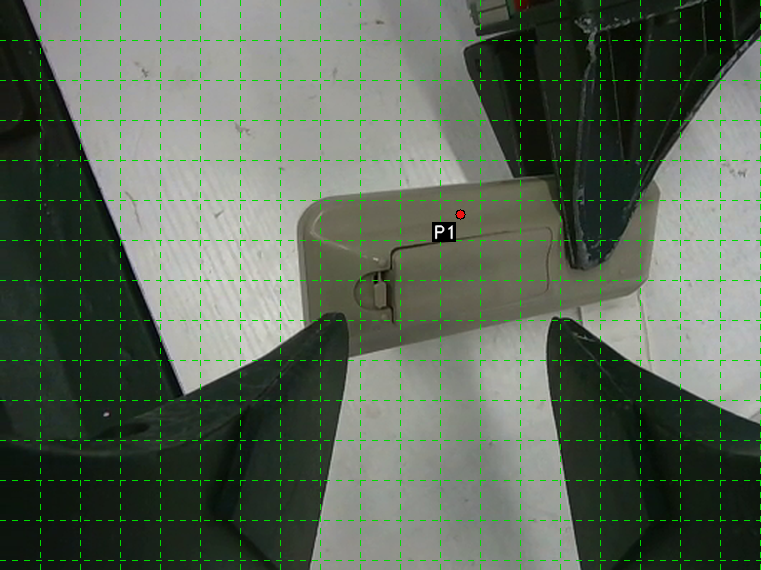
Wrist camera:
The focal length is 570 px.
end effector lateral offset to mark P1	right 0.4 cm
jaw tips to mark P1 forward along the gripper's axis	4.0 cm
